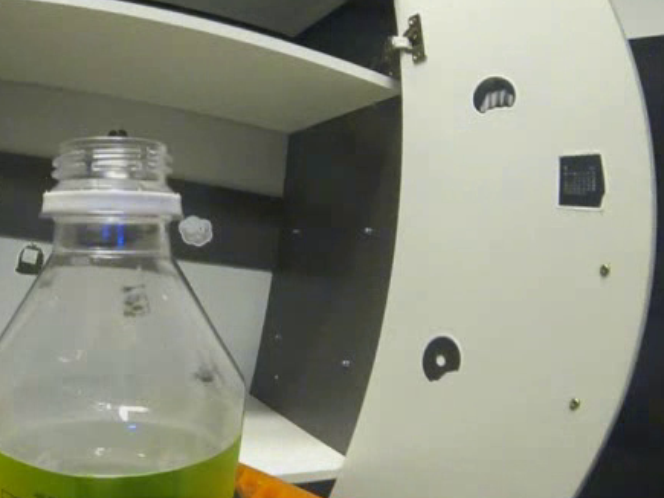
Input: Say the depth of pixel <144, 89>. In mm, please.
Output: About 535 millimeters.
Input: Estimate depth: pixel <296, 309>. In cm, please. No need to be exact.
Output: About 62 centimeters.
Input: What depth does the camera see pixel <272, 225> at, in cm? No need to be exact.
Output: About 70 centimeters.
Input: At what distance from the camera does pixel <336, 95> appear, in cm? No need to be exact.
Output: About 54 centimeters.
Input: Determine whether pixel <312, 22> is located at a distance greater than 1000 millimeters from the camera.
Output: Nope.
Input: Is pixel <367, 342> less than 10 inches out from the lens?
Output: Nope.
